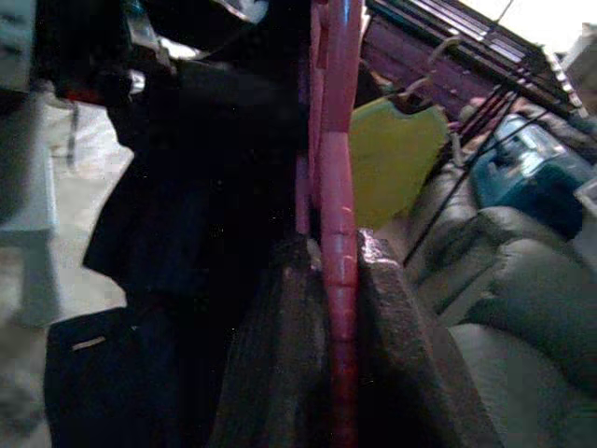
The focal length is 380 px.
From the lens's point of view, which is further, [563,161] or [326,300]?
[563,161]

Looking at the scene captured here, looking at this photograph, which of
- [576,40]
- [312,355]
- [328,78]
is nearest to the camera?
[312,355]

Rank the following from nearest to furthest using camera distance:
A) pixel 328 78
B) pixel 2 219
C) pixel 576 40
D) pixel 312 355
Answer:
pixel 312 355
pixel 328 78
pixel 2 219
pixel 576 40

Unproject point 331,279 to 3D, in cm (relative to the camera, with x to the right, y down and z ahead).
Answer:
(0.7, 1.1, 6.9)

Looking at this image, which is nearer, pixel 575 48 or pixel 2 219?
pixel 2 219

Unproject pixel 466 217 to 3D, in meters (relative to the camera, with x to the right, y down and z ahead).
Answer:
(0.485, -0.003, 1.052)

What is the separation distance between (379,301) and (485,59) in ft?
2.13

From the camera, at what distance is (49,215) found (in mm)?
676

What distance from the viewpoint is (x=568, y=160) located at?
99.7 centimetres

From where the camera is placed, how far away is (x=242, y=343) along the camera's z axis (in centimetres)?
6.4

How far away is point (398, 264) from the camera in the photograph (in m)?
0.07

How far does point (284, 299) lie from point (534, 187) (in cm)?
109.7

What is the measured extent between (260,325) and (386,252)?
0.095 ft

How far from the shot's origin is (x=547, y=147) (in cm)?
104.8

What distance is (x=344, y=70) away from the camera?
7.7cm

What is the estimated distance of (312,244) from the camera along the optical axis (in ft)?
0.25

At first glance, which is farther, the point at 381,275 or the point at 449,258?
the point at 449,258

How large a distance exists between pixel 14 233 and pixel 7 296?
0.884 ft

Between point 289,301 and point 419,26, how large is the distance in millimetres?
637

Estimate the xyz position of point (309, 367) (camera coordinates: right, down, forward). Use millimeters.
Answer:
(2, 22, 55)

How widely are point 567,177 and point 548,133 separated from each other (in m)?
0.34

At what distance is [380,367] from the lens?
5.7 centimetres

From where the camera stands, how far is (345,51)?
77 millimetres
